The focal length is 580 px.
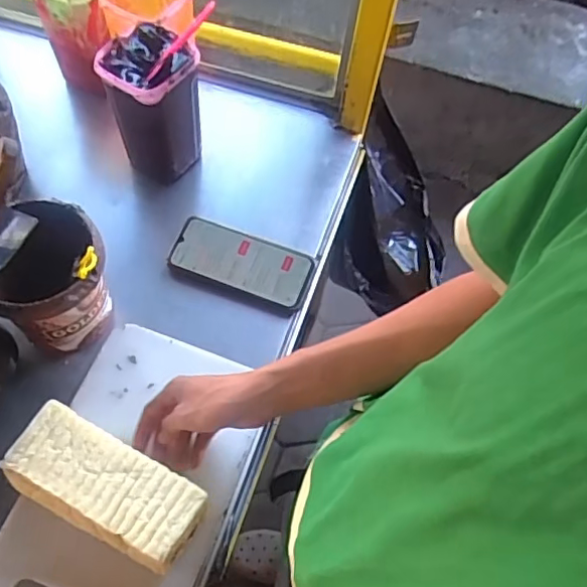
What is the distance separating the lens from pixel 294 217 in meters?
0.76

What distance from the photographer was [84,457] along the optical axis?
1.665ft

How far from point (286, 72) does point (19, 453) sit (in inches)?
26.36

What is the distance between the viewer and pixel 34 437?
51.1 centimetres

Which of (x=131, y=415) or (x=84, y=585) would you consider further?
(x=131, y=415)

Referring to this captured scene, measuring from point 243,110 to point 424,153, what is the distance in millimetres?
925

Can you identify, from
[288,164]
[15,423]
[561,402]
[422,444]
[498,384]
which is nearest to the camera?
[561,402]

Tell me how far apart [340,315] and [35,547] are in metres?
1.09

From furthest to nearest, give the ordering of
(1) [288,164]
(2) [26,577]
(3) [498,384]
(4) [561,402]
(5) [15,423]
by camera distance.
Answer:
1. (1) [288,164]
2. (5) [15,423]
3. (2) [26,577]
4. (3) [498,384]
5. (4) [561,402]

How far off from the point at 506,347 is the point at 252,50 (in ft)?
2.49

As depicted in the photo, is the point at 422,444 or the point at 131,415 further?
the point at 131,415

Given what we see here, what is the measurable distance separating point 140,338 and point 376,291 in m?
0.45

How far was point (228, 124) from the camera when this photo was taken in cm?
81.7

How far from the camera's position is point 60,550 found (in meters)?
0.53

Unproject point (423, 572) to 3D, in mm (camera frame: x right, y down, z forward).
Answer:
(64, 138, 282)

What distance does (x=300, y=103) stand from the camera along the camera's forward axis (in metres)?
0.84

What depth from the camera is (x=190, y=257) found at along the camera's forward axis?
69.5 centimetres

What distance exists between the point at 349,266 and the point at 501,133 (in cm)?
82.5

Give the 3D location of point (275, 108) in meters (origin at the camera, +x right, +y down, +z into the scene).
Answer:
(-0.028, -0.252, 0.838)

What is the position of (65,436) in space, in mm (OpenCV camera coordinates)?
(-211, 132, 516)

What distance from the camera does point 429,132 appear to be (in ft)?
5.21

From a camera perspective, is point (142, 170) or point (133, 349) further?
point (142, 170)

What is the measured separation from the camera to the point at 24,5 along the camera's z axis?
0.92 metres
